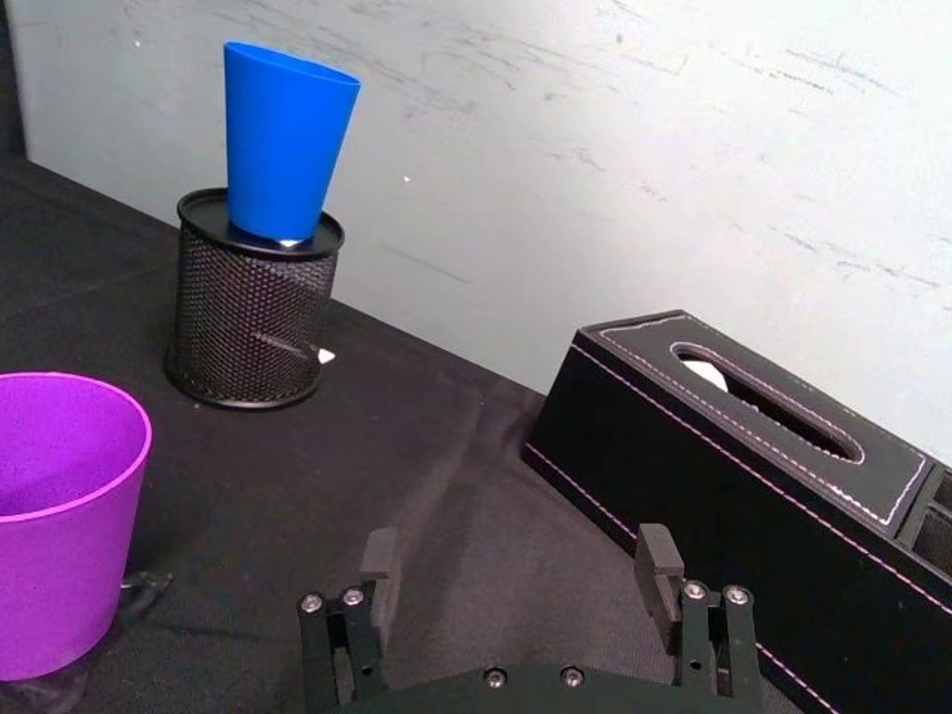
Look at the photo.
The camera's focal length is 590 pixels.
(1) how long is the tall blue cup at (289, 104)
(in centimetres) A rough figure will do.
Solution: 9
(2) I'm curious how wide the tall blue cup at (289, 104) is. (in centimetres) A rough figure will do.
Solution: 5
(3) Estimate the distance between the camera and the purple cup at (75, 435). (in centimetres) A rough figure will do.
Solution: 19
